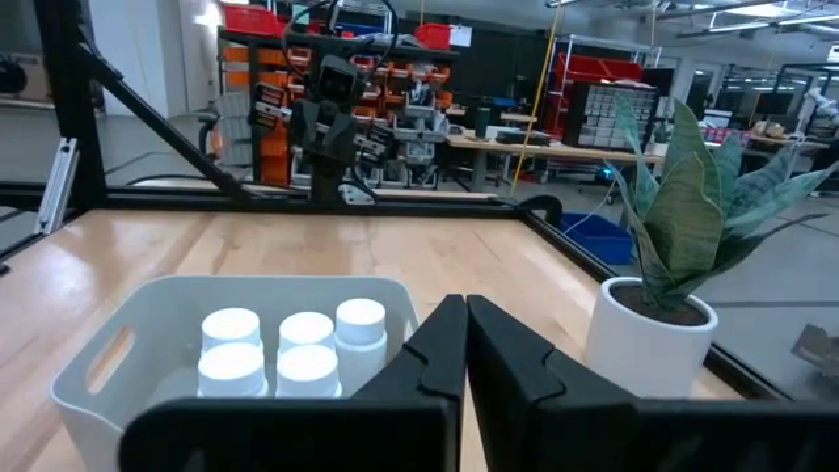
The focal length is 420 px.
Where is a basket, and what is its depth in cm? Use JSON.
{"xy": [152, 325], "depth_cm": 31.0}
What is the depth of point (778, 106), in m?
4.447
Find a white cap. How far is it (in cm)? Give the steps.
Position in the image: (359, 315)
Edges: (337, 321), (383, 321)
Size in pixels = 383 - 337 = 46 px
True size ≈ 3.2 cm
Depth = focal length × true size / size in pixels = 420 × 3.2 / 46 = 29.2 cm
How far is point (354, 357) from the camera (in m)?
0.294
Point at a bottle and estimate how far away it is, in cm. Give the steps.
Position in the image: (307, 362)
Edges: (277, 371), (337, 371)
Size in pixels = 337 - 277 = 60 px
True size ≈ 3.4 cm
Depth = focal length × true size / size in pixels = 420 × 3.4 / 60 = 23.8 cm
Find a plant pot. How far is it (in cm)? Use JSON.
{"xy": [645, 353], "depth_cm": 34.3}
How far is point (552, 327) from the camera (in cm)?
45.6
